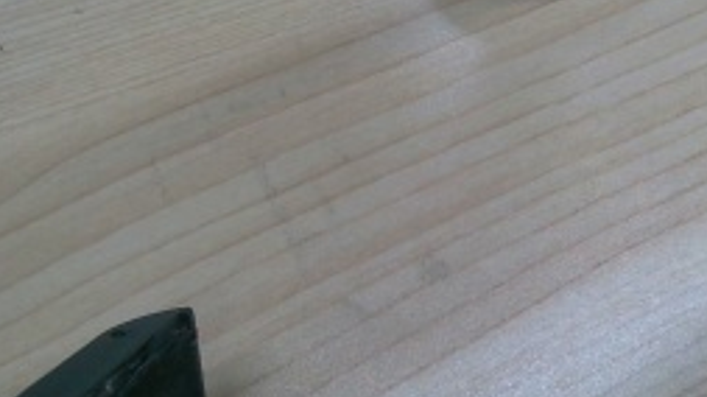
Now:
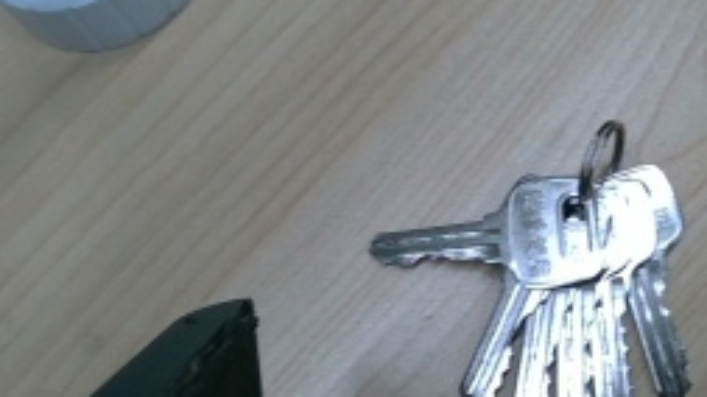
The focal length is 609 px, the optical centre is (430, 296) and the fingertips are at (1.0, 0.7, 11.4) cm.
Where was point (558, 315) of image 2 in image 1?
out of view
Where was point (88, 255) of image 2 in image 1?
[451, 171]
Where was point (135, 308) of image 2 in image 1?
[500, 247]
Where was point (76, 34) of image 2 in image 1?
out of view
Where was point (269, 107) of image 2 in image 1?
[706, 94]
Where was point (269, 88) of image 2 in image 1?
out of view
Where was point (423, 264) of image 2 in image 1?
out of view
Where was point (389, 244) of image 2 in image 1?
out of view
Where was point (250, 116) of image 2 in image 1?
[681, 95]
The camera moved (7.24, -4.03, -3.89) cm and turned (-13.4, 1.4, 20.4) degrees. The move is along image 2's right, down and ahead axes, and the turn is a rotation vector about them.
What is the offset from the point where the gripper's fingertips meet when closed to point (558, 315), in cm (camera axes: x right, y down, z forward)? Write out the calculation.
Match in image 1: out of view, so can't triangulate
Estimated depth ≈ 13.2 cm
Right of the camera = (x − centre x) × depth ÷ focal length = (558 − 430) × 13.2 ÷ 609 = 2.8 cm
Down from the camera = (y − centre y) × depth ÷ focal length = (315 − 296) × 13.2 ÷ 609 = 0.4 cm
Offset = (right, down, depth) − fingertips = (2.8, 0.4, 13.2) − (1.0, 0.7, 11.4) = (1.8, -0.3, 1.8) cm
Between the fingers? no
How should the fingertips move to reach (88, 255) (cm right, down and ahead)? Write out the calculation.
Match in image 1: (451, 171)
Lens distortion: small
With the camera's turn undone = (451, 171) rotated by (13.4, -1.4, -20.4) degrees = (362, 18)
Parallax in x = 362 − 88 = 274 px
Pixels from centre = 362 − 430 = -68 px
Depth = (focal length × move right − pixels from centre × move ahead) ÷ parallax = (609 × 7.24 − (-68) × (-3.89)) ÷ 274 = (4409.16 − 264.52) ÷ 274 = 4144.64 ÷ 274 = 15.1 cm
Right of the camera = (x − centre x) × depth ÷ focal length = (88 − 430) × 15.1 ÷ 609 = -8.5 cm
Down from the camera = (y − centre y) × depth ÷ focal length = (255 − 296) × 15.1 ÷ 609 = -1.0 cm
Offset = (right, down, depth) − fingertips = (-8.5, -1.0, 15.1) − (1.0, 0.7, 11.4) = (-9.5, -1.7, 3.7) cm
Between the fingers? no
